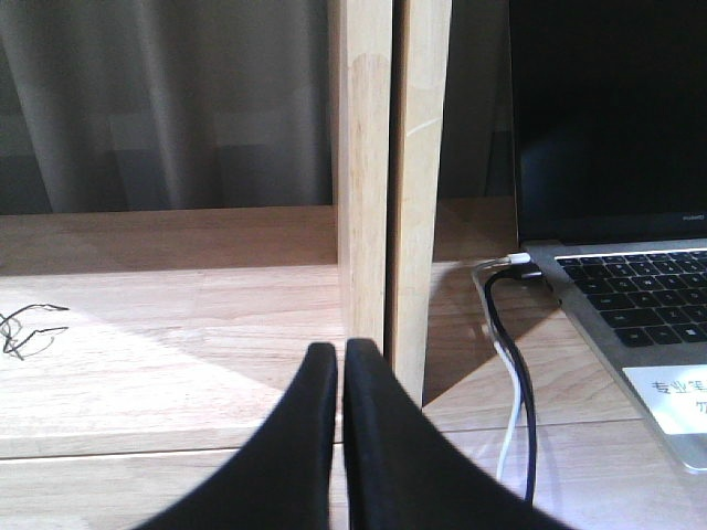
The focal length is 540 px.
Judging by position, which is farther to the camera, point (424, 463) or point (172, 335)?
point (172, 335)

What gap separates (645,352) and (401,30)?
257mm

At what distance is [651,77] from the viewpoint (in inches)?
18.04

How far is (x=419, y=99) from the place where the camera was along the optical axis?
9.21 inches

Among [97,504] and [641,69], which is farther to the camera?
[641,69]

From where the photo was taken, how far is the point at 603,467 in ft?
1.024

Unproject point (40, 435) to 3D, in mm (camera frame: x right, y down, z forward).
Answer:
(-168, 108, 306)

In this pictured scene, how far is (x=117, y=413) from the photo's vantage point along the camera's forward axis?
1.049ft

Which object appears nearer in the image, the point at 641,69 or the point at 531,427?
the point at 531,427

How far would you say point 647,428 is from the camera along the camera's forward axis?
32.4 centimetres

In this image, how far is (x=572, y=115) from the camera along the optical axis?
46.1 cm

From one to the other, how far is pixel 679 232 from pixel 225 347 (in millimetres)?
392

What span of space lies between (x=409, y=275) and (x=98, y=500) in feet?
0.770

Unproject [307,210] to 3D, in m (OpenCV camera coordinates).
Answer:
(-0.035, -0.033, 0.567)

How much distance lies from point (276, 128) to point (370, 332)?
39.1 cm

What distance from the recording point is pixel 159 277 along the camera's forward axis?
451 millimetres

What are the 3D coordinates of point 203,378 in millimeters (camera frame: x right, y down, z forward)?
(-87, 85, 344)

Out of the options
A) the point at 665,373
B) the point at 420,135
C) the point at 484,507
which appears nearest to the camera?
the point at 484,507

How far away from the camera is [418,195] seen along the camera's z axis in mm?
255

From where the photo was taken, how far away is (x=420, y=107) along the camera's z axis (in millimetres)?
236

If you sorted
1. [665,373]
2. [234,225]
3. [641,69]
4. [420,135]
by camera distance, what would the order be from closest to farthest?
1. [420,135]
2. [665,373]
3. [641,69]
4. [234,225]

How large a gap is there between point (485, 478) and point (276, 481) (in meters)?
0.026

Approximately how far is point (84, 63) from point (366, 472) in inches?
24.02
